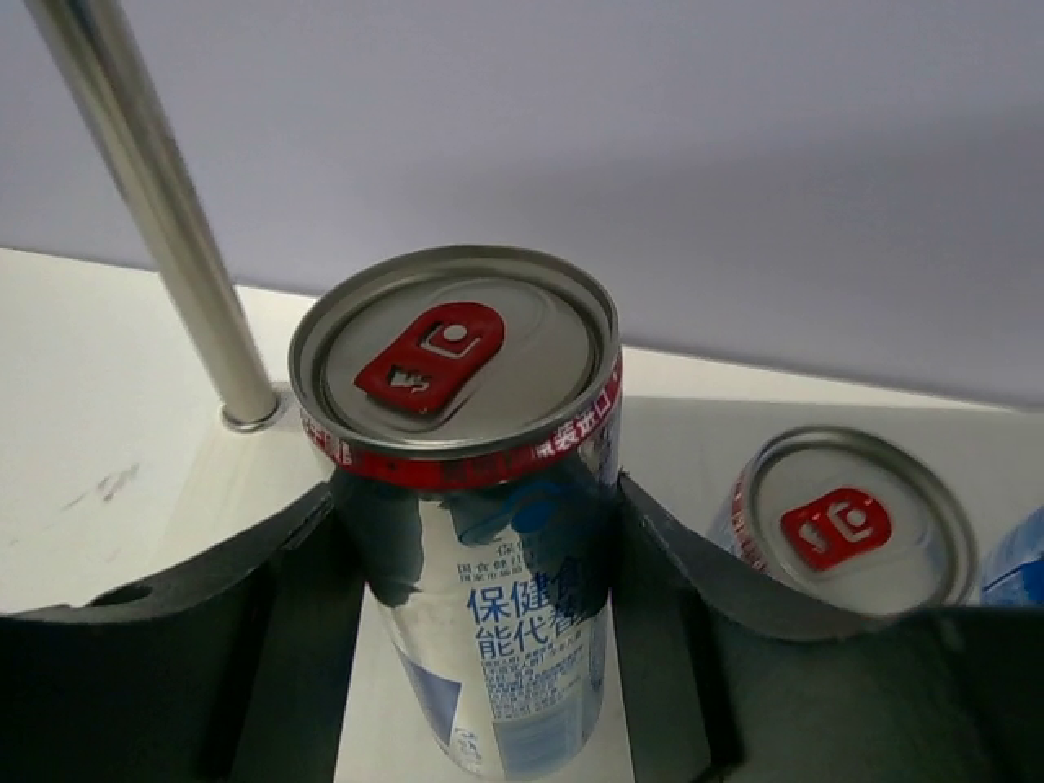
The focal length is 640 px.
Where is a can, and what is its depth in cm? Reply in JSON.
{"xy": [454, 374], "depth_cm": 10.1}
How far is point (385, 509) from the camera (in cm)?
10.0
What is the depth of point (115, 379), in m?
0.401
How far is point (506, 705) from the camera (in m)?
0.140
